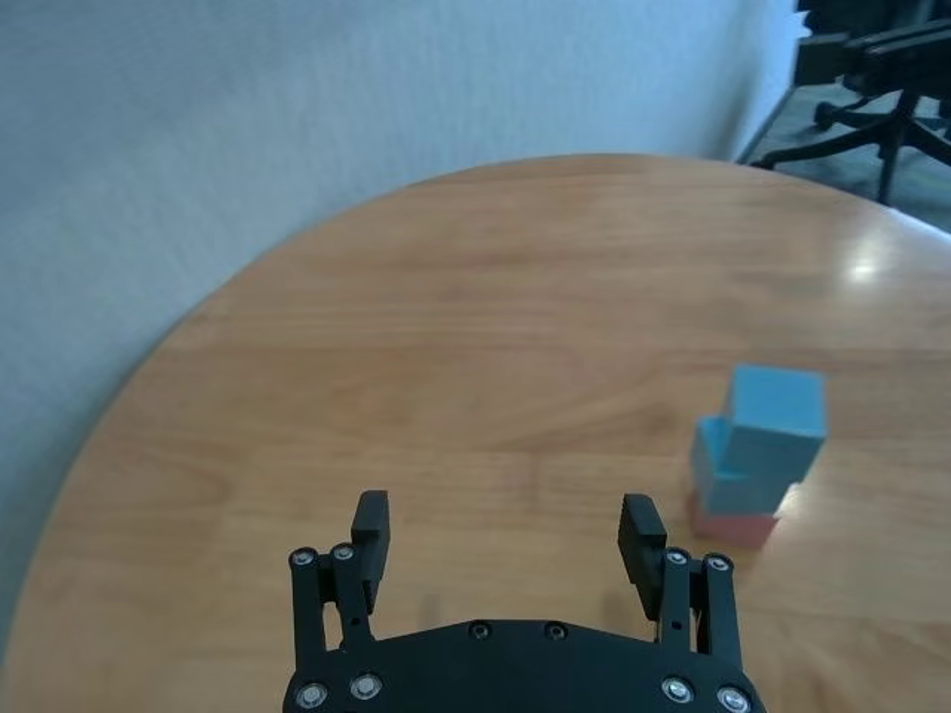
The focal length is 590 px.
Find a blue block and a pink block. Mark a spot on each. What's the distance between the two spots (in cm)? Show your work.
Blue block: at (724, 490), depth ≈ 23.2 cm
Pink block: at (745, 531), depth ≈ 25.3 cm
Difference in the image plane ≈ 2.9 cm
Depth difference = 25.3 − 23.2 = 2.1 cm
Distance = √(difference in the image plane² + depth difference²) = √(2.9² + 2.1²) = 3.6 cm
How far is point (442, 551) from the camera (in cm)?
28.4
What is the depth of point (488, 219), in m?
0.46
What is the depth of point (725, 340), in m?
0.35
